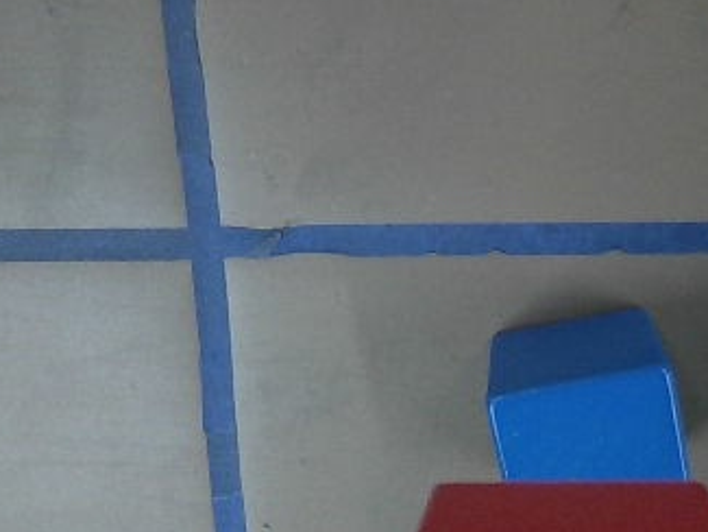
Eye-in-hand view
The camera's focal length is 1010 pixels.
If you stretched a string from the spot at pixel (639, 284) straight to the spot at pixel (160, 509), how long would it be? 6.8 inches
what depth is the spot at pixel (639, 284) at 11.6 inches
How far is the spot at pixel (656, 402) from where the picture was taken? 10.0 inches
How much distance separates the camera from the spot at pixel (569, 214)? 11.5 inches
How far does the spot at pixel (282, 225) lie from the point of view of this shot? 12.1 inches
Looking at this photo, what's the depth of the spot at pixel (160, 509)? 13.4 inches
